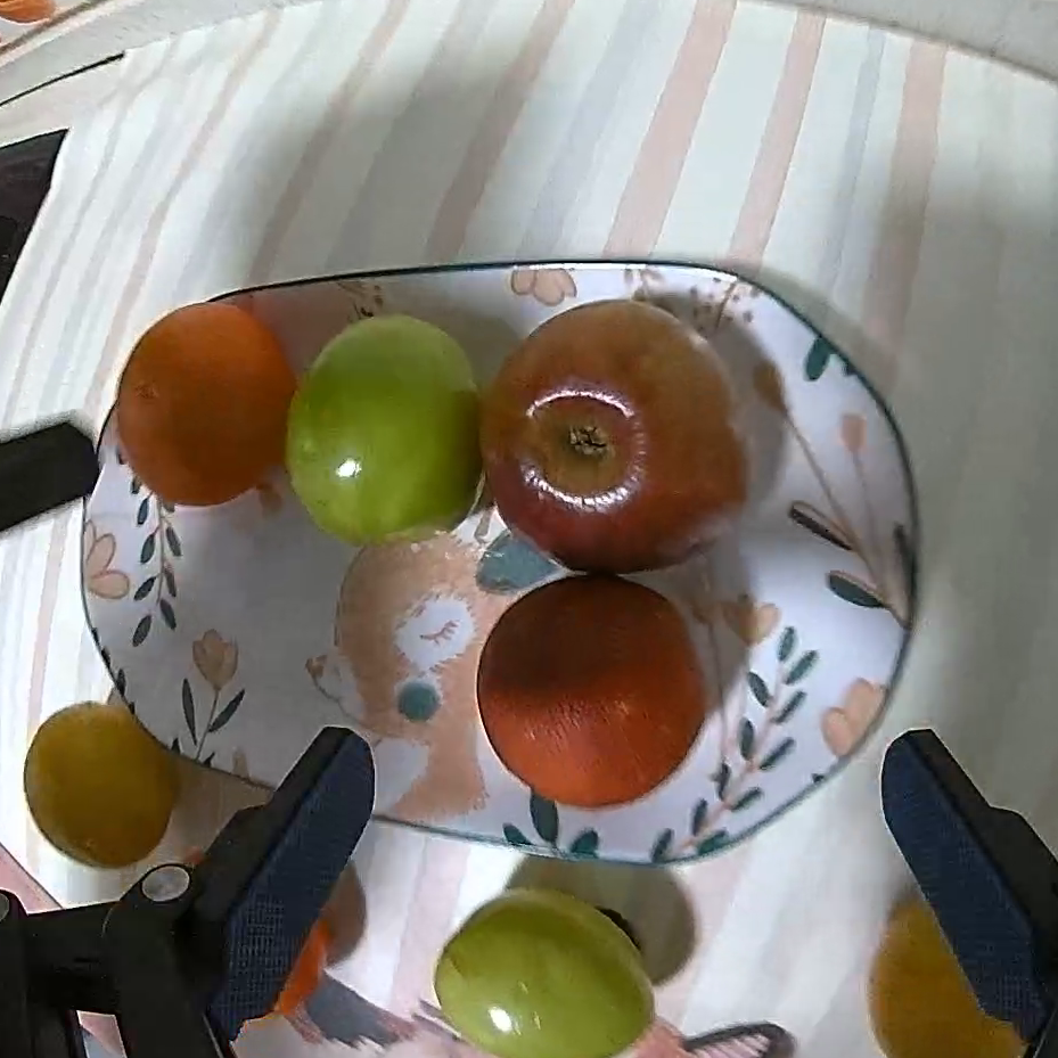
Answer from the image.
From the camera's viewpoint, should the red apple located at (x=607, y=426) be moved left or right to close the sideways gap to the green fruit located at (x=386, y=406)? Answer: Left
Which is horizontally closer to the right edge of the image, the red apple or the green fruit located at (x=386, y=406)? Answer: The red apple
